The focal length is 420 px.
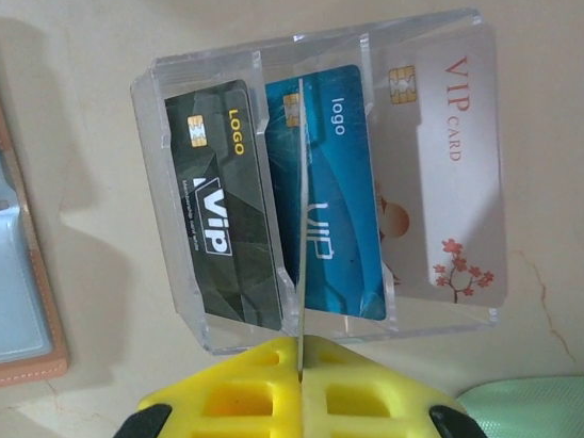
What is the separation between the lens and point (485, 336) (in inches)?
8.32

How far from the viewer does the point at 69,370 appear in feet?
0.63

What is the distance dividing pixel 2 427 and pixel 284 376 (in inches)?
7.55

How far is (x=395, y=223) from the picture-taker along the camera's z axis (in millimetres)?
147

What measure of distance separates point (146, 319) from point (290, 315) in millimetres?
80

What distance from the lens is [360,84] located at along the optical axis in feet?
0.41

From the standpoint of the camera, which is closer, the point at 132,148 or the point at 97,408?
the point at 132,148

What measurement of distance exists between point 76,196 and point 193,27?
8.6 centimetres

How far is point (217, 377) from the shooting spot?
72 millimetres

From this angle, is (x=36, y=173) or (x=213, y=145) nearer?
(x=213, y=145)

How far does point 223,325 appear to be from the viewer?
167 mm

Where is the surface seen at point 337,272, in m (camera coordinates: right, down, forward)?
(0.016, 0.019, 0.147)

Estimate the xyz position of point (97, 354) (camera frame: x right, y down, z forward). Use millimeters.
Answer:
(-89, 62, 192)

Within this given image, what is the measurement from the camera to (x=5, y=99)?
16.7 cm

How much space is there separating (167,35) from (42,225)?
9.6 cm

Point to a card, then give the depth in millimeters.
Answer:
(338, 188), 138 millimeters

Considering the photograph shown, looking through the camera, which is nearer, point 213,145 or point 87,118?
point 213,145

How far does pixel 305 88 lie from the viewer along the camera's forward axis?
13.5 centimetres
